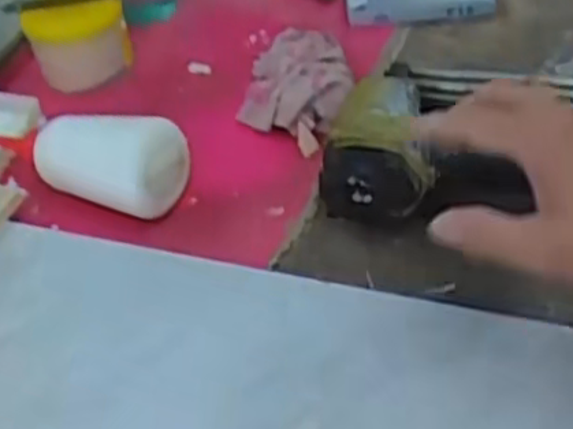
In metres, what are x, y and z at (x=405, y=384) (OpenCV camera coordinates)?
(0.062, 0.088, 0.431)

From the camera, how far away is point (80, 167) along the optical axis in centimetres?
55.5

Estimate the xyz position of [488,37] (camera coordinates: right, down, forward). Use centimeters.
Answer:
(16.5, -14.4, 67.5)

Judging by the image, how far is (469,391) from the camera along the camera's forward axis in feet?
1.393

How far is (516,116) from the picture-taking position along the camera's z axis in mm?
405

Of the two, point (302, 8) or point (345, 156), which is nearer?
point (345, 156)

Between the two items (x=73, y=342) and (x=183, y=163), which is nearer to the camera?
(x=73, y=342)

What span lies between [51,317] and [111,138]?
12.6 centimetres

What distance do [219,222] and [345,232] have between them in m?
0.089

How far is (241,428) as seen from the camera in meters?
0.429

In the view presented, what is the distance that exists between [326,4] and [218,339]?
14.70 inches

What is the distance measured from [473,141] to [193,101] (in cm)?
30.7

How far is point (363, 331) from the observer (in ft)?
1.502

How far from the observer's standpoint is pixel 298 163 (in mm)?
601

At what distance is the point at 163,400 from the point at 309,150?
22.3 cm

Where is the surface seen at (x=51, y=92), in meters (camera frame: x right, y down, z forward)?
(-0.189, -0.099, 0.683)

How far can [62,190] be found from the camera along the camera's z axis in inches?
23.07

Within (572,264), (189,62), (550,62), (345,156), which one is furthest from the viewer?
(189,62)

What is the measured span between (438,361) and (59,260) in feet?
0.788

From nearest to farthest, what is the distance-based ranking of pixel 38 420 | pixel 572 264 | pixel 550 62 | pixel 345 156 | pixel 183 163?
pixel 572 264 → pixel 38 420 → pixel 345 156 → pixel 183 163 → pixel 550 62

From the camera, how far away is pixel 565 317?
0.458 m

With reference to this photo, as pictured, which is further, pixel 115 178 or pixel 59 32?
pixel 59 32

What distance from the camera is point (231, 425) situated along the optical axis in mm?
430
